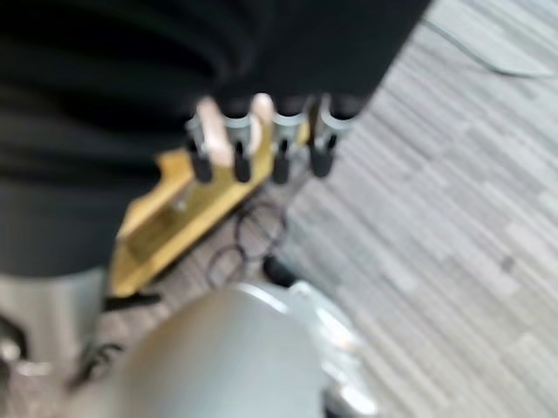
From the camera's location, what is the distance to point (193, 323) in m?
0.180

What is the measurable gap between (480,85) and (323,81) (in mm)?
869

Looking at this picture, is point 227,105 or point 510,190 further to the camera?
point 510,190

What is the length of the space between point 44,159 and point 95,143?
1.6cm

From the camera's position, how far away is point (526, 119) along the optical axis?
2.176ft

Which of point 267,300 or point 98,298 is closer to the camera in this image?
point 98,298

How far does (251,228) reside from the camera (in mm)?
700

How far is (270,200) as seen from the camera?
70.9cm

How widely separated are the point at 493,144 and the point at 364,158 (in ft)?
0.981

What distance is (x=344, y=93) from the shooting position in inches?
3.48

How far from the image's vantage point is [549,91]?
67.0 centimetres

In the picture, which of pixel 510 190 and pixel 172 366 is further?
pixel 510 190

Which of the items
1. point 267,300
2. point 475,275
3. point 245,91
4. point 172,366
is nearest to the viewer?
point 245,91

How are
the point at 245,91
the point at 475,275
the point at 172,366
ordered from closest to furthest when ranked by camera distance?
the point at 245,91 → the point at 172,366 → the point at 475,275

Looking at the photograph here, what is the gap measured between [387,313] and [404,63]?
25.84 inches

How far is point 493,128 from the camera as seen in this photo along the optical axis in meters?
0.671

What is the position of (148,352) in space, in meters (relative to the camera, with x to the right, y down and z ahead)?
(-0.069, 0.077, 0.162)

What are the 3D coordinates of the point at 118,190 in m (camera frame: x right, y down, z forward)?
(-0.049, -0.010, 0.091)

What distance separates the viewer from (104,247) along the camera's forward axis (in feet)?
0.414

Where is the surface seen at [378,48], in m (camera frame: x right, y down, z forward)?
(0.029, -0.045, 0.072)

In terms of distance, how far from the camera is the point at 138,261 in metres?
0.614

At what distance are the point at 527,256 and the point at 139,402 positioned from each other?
778mm

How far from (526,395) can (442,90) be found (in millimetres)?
716
